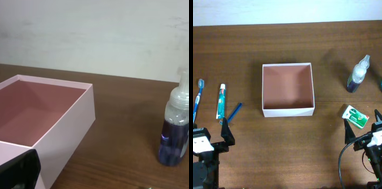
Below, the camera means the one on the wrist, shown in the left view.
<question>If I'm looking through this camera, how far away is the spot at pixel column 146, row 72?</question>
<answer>59.9 cm</answer>
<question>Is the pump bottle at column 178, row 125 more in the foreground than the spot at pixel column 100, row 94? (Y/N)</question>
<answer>Y</answer>
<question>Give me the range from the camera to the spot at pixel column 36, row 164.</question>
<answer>9.9 cm</answer>
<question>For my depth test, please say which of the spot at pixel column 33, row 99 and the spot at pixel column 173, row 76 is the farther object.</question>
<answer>The spot at pixel column 173, row 76</answer>
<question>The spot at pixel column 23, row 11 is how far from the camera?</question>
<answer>68.1 cm</answer>
